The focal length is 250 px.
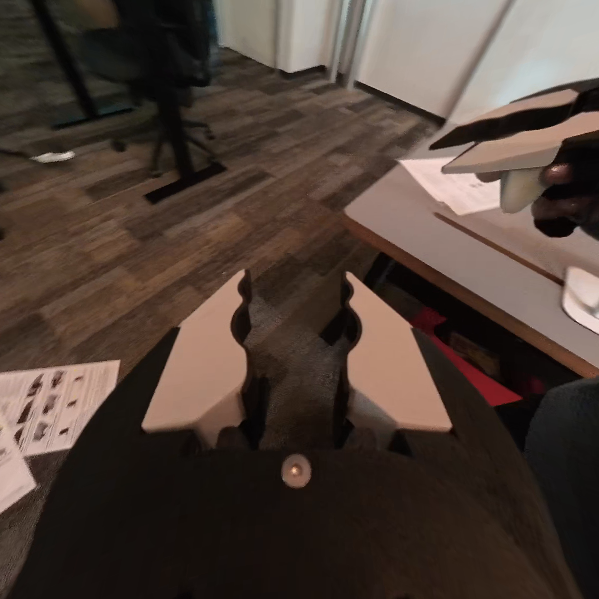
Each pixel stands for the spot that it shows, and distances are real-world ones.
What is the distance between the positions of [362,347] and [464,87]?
353.7 centimetres

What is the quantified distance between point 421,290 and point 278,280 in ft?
2.679

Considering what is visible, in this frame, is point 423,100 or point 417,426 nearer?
point 417,426

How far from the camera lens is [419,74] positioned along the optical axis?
260.9 centimetres

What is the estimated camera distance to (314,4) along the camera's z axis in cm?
253.5

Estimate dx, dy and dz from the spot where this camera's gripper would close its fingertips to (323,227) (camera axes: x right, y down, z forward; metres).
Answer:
(0.150, -0.431, 1.412)

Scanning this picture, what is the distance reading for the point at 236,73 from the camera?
2.735 m

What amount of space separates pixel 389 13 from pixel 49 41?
9.385 ft

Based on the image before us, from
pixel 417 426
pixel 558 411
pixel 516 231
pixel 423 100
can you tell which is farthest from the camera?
pixel 423 100

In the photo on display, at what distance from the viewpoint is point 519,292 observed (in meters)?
0.477

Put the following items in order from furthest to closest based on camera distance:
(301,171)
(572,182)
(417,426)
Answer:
(301,171) > (572,182) > (417,426)

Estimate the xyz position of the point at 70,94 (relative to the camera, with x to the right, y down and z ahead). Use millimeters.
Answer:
(-1828, -1637, 2002)

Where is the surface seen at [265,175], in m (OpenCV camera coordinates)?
(-0.239, -0.884, 1.787)

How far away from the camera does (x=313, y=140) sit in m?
2.160

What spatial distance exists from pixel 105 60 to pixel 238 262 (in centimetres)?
113.6

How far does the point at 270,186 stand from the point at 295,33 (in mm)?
2114

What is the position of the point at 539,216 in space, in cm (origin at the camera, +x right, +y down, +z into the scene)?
(22.2, -7.6, 23.2)

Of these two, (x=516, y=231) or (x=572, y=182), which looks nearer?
(x=572, y=182)

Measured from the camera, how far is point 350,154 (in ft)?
6.959

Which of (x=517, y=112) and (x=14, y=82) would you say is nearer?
(x=517, y=112)

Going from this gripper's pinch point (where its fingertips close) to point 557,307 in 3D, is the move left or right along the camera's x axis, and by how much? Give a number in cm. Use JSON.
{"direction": "right", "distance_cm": 48.2}

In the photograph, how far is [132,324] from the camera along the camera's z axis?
1054 mm

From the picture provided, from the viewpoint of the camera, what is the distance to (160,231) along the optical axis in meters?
1.362

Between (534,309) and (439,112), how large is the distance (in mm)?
3199

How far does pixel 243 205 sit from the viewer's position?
157.1 centimetres

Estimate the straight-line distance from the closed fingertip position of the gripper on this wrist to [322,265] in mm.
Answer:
1259

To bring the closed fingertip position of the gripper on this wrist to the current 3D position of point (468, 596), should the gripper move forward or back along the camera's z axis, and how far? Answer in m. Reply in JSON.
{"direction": "back", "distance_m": 0.115}
